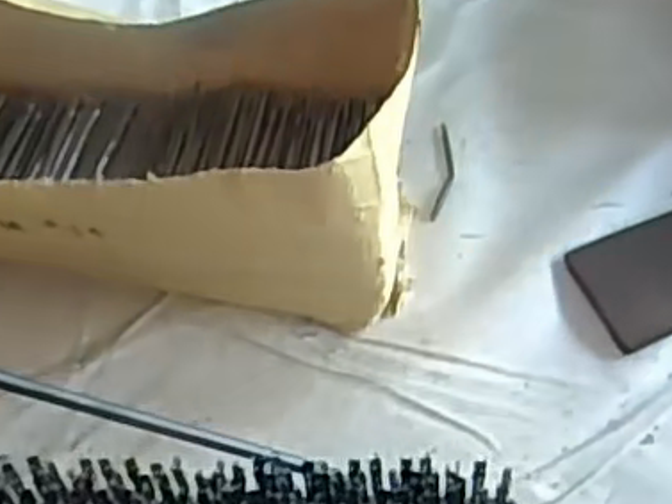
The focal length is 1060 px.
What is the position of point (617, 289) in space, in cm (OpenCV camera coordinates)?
(19.2, 2.5, 71.4)

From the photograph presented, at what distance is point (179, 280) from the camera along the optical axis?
692 mm

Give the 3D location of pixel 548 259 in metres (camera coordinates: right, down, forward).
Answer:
(0.149, 0.005, 0.736)

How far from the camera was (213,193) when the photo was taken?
60.0 cm

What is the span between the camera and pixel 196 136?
74.0cm

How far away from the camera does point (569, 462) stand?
662 millimetres

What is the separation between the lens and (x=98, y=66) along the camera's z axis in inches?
31.05

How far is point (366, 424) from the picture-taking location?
67.3 cm

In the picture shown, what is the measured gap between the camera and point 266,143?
725 millimetres

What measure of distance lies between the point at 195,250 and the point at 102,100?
20.7cm

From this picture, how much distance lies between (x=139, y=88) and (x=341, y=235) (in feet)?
0.777

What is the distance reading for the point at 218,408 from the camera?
692 millimetres

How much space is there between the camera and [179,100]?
2.564 feet

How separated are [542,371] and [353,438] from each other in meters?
0.132

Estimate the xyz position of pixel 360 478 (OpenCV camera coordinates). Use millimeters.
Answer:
(13, 108, 513)
